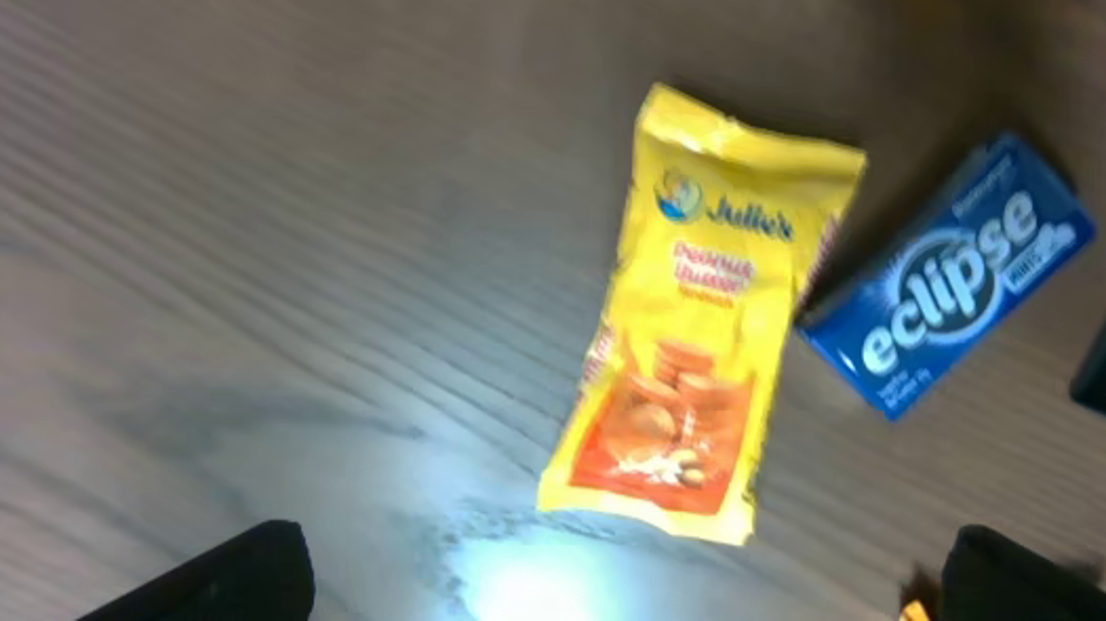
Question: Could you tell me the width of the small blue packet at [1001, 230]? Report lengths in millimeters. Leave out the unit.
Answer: 35

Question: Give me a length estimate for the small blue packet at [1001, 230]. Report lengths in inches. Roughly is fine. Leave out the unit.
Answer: 3

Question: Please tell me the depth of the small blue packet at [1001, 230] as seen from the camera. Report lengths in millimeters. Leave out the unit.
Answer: 183

